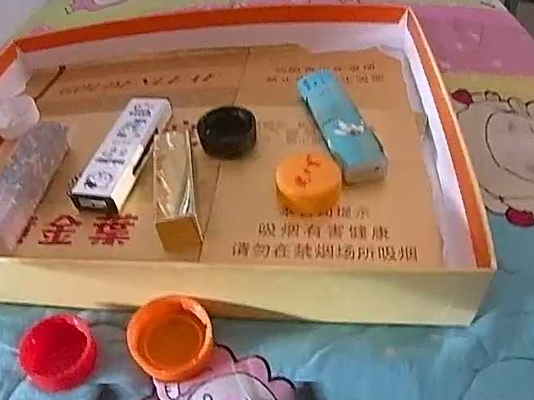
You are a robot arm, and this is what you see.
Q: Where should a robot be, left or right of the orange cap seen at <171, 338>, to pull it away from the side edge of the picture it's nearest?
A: right
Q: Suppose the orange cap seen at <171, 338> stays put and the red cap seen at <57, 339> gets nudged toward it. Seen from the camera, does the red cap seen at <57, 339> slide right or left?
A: right
